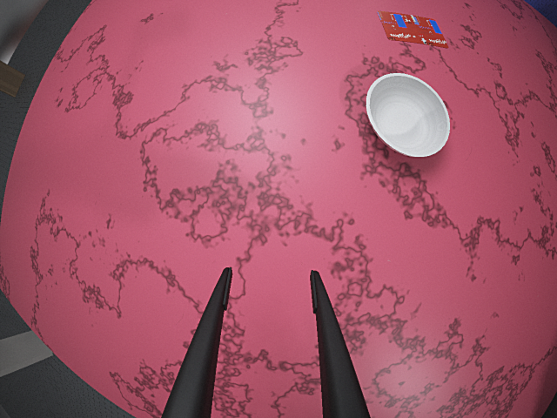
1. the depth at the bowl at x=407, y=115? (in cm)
About 20.1cm.
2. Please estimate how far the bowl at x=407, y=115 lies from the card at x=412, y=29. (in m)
They're about 0.135m apart.
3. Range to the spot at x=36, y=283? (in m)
Close to 0.239m.
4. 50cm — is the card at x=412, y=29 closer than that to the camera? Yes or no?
yes
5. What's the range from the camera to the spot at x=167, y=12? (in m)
Looks like 0.250m.
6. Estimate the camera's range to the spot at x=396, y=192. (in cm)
20.0cm, roughly.
